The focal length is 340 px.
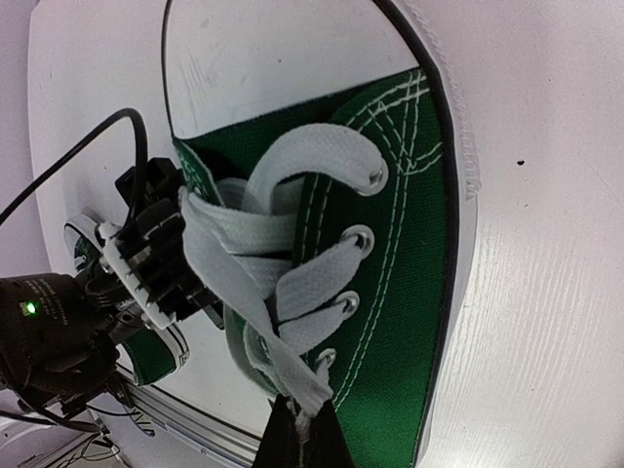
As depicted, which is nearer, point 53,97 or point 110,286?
point 110,286

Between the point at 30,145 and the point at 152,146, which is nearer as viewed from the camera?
the point at 152,146

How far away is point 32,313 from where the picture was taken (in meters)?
0.130

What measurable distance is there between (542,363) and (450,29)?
0.233 meters

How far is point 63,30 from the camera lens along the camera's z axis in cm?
36.9

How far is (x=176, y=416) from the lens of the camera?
0.429 m

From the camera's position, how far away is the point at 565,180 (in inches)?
6.19

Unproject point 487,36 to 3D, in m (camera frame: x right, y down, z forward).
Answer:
(0.109, -0.118, 0.157)

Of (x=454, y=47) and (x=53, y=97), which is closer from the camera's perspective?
(x=454, y=47)

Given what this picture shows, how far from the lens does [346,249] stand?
0.097 m

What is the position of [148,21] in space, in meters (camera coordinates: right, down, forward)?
(-0.163, -0.221, 0.276)

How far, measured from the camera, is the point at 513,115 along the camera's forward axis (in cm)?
16.4

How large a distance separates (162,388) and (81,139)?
1.264ft

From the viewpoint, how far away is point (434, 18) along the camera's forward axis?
0.168 metres

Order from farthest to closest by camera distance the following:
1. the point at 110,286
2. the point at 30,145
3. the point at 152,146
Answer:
the point at 30,145 → the point at 152,146 → the point at 110,286

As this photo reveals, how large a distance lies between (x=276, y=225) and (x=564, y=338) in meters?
0.217

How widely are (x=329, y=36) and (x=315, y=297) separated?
0.149 m

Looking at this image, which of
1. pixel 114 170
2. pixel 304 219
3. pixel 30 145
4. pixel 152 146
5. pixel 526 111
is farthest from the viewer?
pixel 30 145

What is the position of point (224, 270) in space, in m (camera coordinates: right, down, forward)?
(-0.022, 0.010, 0.091)

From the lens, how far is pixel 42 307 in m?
0.137

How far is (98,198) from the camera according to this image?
391mm

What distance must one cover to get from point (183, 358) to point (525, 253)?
36.5 centimetres

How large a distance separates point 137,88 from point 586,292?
43.4cm
